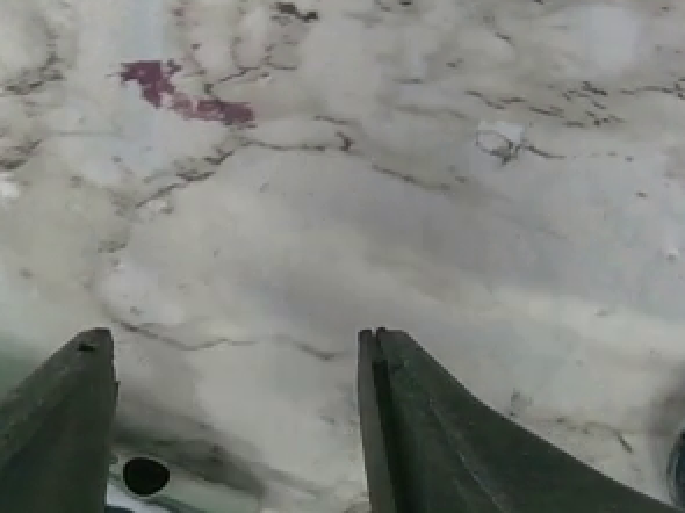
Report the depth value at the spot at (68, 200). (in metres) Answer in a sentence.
In this image, the depth of the spot at (68, 200) is roughly 0.180 metres.
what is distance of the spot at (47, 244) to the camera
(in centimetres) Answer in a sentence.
The camera sees the spot at (47, 244) at a depth of 19.0 centimetres.
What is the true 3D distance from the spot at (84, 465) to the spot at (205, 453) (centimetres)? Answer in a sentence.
The estimated distance from the spot at (205, 453) to the spot at (84, 465) is 9.6 centimetres.
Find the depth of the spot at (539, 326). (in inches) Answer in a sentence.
The spot at (539, 326) sits 6.6 inches from the camera.
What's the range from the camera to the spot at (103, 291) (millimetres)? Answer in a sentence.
The depth of the spot at (103, 291) is 193 millimetres.
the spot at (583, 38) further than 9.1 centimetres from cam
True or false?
True.
